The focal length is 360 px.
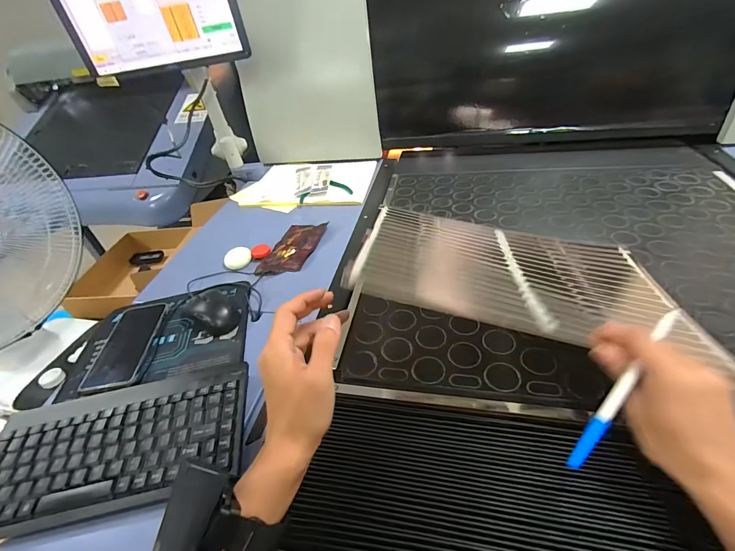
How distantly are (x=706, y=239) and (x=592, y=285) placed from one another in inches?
11.14

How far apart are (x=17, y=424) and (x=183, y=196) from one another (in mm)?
1266

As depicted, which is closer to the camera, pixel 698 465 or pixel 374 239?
pixel 698 465

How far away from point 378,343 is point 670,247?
1.650 ft

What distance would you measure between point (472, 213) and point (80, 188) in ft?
5.043

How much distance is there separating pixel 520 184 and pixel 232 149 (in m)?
0.772

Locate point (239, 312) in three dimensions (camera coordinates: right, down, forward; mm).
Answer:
(-207, 60, 572)

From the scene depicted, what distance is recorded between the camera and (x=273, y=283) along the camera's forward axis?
626 millimetres

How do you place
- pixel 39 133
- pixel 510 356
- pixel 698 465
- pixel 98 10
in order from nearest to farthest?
pixel 698 465, pixel 510 356, pixel 98 10, pixel 39 133

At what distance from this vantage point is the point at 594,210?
0.696 m

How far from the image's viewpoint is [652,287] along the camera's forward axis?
0.495 metres

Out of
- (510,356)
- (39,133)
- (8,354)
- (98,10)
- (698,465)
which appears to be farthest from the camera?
(39,133)

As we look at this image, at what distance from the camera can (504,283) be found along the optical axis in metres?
0.439

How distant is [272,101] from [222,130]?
0.164 meters

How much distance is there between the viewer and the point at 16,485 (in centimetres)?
37.4

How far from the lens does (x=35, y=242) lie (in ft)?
2.607

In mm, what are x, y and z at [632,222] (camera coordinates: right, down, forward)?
(484, -96, 647)

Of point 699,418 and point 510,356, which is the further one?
point 510,356

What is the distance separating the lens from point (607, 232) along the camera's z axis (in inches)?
25.12

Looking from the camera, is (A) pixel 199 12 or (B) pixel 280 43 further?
(B) pixel 280 43

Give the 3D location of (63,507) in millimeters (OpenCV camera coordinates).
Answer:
(-301, 230, 352)

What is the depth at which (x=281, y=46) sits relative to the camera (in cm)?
93.1

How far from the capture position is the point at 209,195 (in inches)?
67.31
